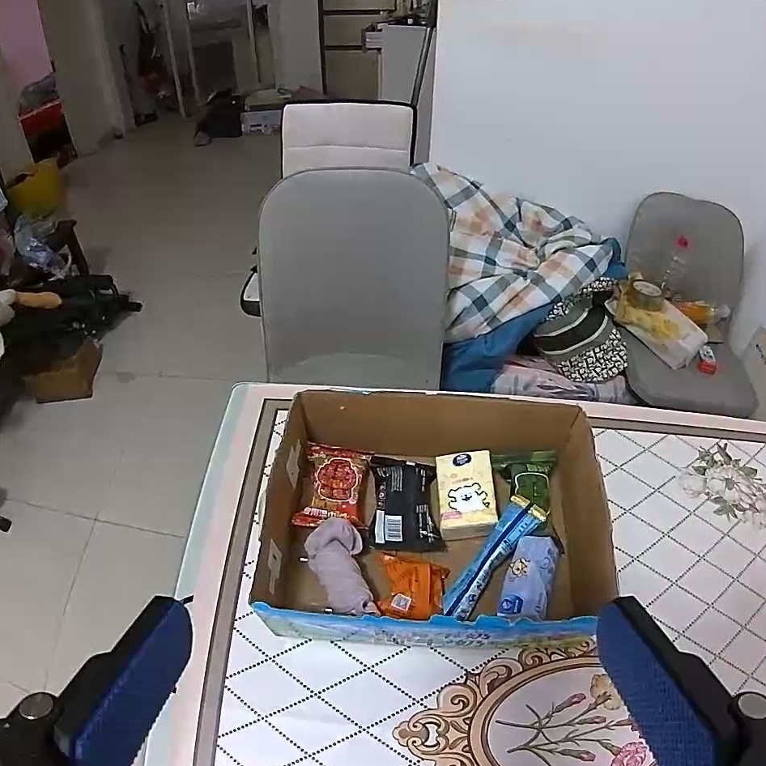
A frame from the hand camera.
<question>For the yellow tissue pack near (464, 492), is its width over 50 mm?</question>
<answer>yes</answer>
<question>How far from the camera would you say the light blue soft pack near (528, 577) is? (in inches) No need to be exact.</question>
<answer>18 in</answer>
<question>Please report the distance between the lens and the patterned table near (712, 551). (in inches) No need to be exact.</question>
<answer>21 in</answer>
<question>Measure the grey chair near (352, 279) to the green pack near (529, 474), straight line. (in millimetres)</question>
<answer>593 mm</answer>
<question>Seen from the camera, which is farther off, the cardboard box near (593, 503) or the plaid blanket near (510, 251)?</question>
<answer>the plaid blanket</answer>
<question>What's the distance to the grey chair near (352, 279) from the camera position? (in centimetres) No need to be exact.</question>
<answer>94 cm</answer>
